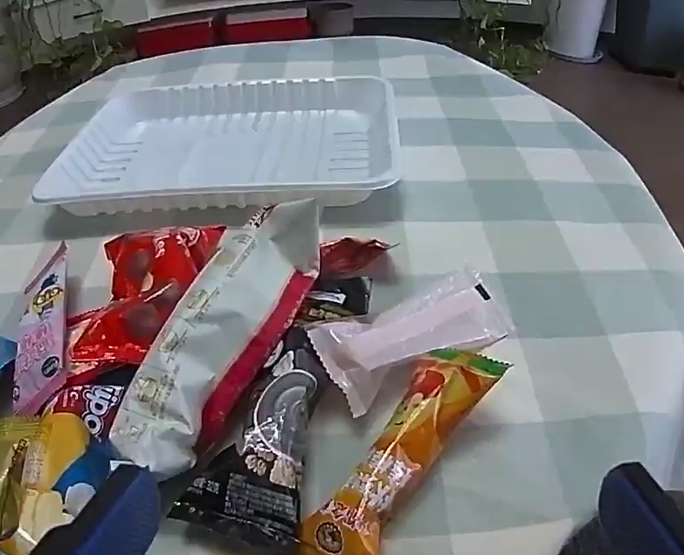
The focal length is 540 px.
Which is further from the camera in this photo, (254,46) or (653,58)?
(653,58)

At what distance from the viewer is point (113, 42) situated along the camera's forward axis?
1.926 metres

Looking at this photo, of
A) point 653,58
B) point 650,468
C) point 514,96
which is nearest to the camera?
point 650,468

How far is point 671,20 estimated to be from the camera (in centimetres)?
174.1

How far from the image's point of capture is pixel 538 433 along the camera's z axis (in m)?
0.227

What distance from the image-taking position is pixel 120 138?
469mm

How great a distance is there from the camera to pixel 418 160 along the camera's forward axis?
16.23 inches

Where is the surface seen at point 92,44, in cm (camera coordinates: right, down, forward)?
(-101.8, -95.6, 185.8)

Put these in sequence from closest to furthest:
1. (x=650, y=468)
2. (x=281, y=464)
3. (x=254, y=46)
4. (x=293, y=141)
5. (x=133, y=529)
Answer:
(x=133, y=529) → (x=281, y=464) → (x=650, y=468) → (x=293, y=141) → (x=254, y=46)

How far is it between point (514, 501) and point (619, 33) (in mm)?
2366

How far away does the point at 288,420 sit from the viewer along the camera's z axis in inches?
8.06

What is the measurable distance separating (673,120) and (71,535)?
6.845ft

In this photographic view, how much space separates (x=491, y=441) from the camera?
22.6 centimetres

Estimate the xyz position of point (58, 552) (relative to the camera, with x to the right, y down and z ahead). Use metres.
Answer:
(-0.047, 0.044, 0.070)

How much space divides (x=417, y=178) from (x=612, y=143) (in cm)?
136.2

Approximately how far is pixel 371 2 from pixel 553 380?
7.261 ft

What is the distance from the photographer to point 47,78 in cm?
203.5

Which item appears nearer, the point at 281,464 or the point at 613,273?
the point at 281,464

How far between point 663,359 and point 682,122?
72.71 inches

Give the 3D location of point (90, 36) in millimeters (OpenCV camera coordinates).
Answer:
(-1020, -983, 1835)

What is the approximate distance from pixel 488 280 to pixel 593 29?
211.9cm

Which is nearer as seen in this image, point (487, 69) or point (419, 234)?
point (419, 234)

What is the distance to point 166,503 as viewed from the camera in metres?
0.203
